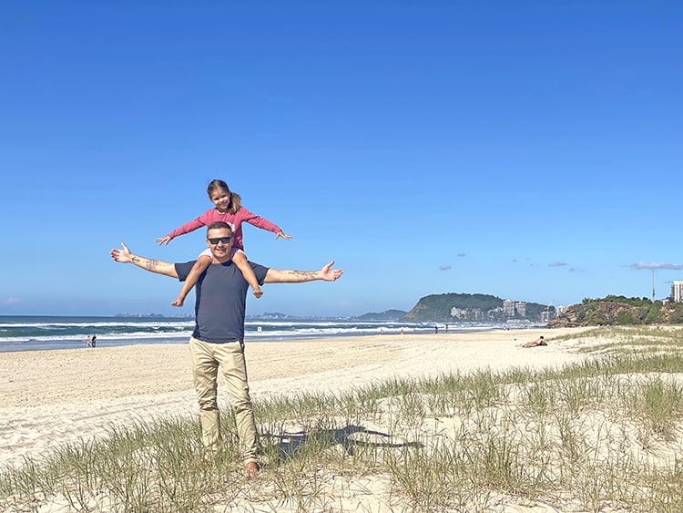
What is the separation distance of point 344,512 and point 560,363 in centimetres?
1737

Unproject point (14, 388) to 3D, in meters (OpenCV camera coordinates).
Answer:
(-10.14, 4.09, 18.48)

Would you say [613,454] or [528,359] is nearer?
[613,454]

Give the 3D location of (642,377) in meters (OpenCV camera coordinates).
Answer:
(4.54, 1.83, 9.00)

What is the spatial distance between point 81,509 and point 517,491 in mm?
3146

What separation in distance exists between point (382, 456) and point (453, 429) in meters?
1.44

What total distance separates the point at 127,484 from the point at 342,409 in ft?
11.8

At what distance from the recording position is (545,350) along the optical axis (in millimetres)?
27141

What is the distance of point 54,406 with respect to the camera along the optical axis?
45.4 feet

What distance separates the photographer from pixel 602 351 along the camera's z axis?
23.0 meters

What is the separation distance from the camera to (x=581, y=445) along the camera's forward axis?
556cm

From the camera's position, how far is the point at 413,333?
65.2 meters

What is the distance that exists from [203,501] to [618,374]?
7675mm

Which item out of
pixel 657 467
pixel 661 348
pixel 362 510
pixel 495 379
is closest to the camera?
pixel 362 510

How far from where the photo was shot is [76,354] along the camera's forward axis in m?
32.8

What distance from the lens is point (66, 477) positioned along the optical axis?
5.04m

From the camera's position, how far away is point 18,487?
491 cm

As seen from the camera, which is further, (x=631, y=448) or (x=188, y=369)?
(x=188, y=369)

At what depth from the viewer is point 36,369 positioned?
24.8 meters

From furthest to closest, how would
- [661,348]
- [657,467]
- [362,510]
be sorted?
[661,348]
[657,467]
[362,510]

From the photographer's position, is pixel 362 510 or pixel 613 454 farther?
pixel 613 454

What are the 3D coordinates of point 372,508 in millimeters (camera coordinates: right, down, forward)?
(210, 1740, 4117)

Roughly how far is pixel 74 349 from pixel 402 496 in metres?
37.5
